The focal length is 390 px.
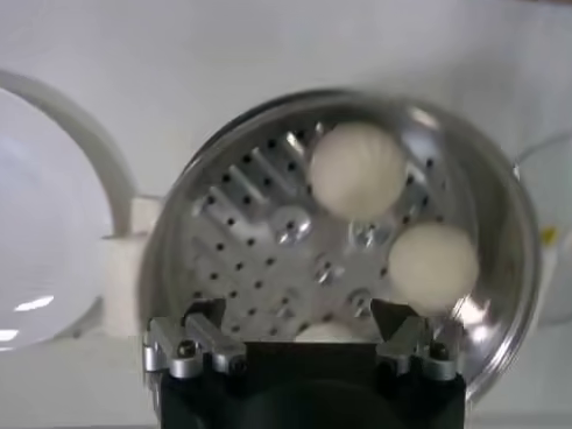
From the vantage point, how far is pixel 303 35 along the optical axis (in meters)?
0.434

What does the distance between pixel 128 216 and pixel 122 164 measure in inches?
2.39

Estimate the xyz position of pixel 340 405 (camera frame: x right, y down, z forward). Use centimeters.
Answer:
(1.8, 6.3, 12.7)

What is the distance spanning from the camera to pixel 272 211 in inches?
12.81

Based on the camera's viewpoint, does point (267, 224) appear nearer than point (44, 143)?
Yes

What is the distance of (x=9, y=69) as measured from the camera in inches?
15.49

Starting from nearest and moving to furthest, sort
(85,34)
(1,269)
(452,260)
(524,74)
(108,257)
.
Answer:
(108,257)
(452,260)
(85,34)
(1,269)
(524,74)

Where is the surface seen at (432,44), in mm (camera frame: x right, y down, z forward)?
(174, -201, 461)

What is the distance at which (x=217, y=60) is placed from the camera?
425 millimetres

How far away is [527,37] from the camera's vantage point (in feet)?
1.568

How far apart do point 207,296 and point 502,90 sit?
43.8 cm

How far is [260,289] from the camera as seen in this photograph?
347mm

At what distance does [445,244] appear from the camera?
31.5 centimetres

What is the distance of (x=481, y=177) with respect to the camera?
300 mm

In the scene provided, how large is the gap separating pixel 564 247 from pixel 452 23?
1.088 ft

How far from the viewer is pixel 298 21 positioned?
0.429 m

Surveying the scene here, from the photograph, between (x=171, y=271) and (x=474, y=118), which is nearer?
(x=171, y=271)

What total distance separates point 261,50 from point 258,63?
0.046ft

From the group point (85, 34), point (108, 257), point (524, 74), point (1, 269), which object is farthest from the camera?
point (524, 74)

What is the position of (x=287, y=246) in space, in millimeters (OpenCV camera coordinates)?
(1, 28, 337)

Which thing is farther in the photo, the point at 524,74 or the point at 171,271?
the point at 524,74

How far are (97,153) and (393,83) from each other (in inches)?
13.91

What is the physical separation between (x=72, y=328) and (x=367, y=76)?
0.478m
